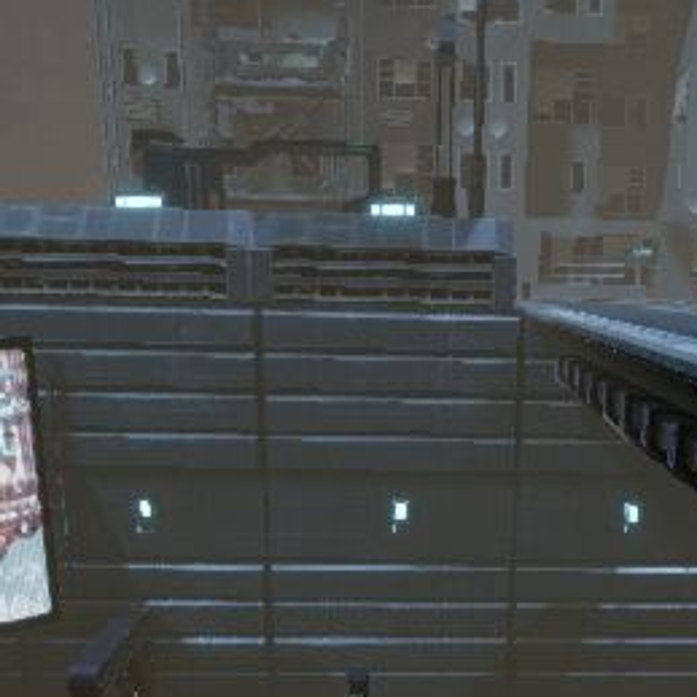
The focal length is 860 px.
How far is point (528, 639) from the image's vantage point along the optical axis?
66.4 feet

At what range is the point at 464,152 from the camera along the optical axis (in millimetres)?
33617

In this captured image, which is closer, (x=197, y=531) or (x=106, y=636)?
(x=106, y=636)

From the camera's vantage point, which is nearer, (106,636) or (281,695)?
(106,636)

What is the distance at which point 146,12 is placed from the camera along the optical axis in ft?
112

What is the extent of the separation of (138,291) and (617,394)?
1171cm

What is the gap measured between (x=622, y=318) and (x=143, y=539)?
1238 cm

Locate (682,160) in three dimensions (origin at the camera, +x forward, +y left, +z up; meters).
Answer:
(33.18, -12.85, 6.93)

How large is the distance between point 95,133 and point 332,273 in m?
51.4

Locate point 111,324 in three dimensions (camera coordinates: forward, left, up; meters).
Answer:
(20.52, 5.08, 0.29)

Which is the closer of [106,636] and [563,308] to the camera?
[106,636]

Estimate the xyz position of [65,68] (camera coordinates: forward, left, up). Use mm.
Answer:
(67749, 18680, 18178)

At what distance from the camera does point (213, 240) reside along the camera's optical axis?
20626mm

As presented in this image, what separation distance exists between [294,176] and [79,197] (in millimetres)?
39377

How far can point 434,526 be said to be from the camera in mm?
20401

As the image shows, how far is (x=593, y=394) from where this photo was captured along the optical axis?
48.8 feet

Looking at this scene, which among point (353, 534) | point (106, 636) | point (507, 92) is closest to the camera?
point (106, 636)

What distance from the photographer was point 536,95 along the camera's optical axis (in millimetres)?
34692

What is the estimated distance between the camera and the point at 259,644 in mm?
20794

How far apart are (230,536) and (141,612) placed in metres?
2.68

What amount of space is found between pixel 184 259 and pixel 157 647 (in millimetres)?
9254

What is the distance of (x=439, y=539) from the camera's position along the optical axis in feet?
67.0

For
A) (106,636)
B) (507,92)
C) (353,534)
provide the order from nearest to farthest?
(106,636)
(353,534)
(507,92)
